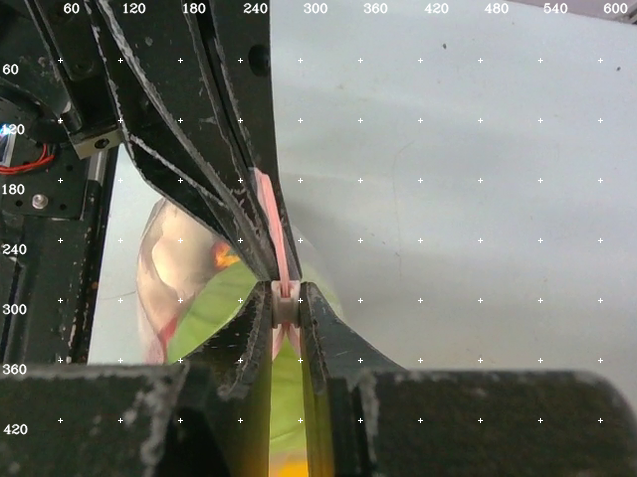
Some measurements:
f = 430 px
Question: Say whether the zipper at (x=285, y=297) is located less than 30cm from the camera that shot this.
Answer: yes

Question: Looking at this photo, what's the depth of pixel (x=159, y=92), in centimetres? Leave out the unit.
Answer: 11.7

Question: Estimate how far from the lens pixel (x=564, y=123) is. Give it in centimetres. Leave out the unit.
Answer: 57.7

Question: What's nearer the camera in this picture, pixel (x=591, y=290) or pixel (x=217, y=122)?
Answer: pixel (x=217, y=122)

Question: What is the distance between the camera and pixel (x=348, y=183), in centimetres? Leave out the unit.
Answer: 48.5

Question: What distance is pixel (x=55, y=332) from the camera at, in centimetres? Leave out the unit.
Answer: 38.0

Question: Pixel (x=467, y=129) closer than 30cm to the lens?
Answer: no

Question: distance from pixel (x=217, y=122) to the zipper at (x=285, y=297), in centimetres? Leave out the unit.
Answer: 5.6

